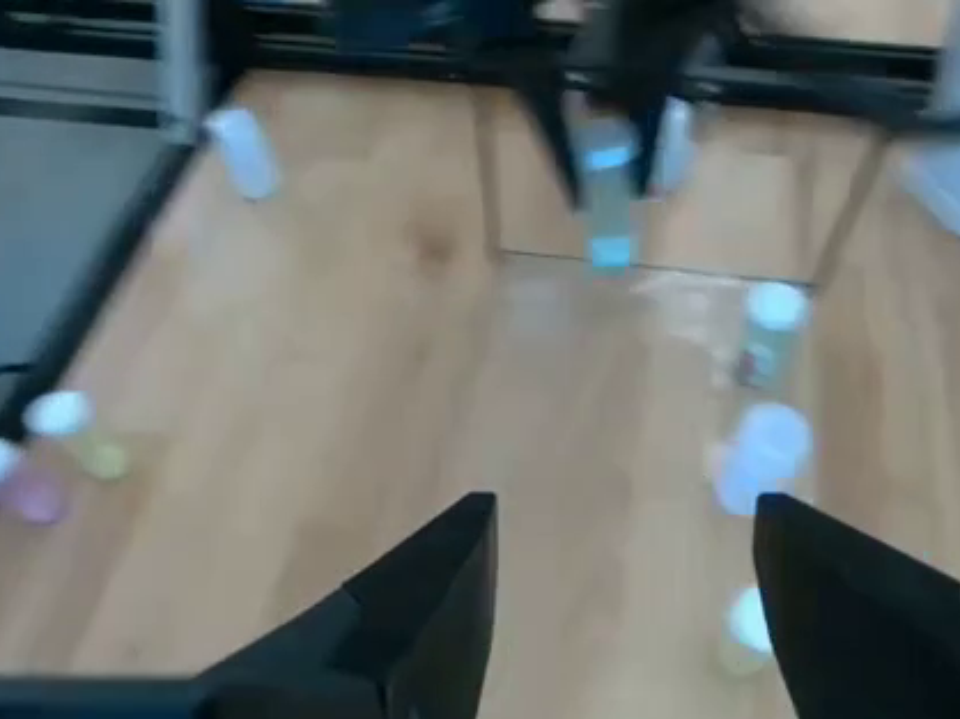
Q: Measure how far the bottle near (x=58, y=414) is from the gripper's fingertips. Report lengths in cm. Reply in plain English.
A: Roughly 40.1 cm.
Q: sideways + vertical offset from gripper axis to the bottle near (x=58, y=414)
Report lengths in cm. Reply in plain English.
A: It's 27.9 cm left and 8.8 cm down.
